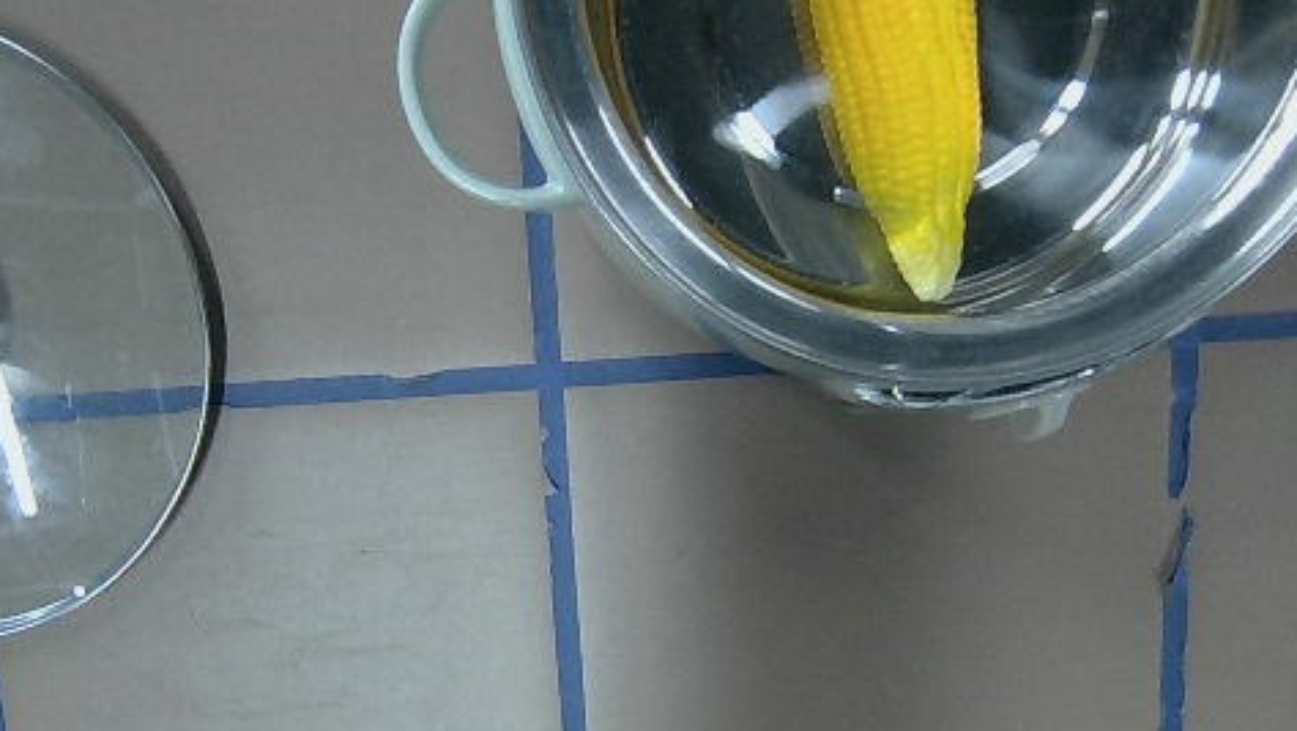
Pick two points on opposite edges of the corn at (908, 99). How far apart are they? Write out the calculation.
True span ≈ 4.4 cm
Edge pixels: (832, 106), (979, 94)
Span in the image = √((979 − 832)² + (106 − 94)²) = 147 px
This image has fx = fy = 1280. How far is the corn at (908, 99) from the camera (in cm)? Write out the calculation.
Distance from the camera = focal length × true span / span in the image = 1280 × 4.4 / 147 = 38.3 cm
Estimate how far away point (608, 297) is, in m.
0.49
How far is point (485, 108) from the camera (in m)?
0.47
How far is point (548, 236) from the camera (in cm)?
48.2
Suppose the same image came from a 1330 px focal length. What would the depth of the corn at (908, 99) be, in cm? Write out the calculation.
Distance from the camera = focal length × true span / span in the image = 1330 × 4.4 / 147 = 39.8 cm
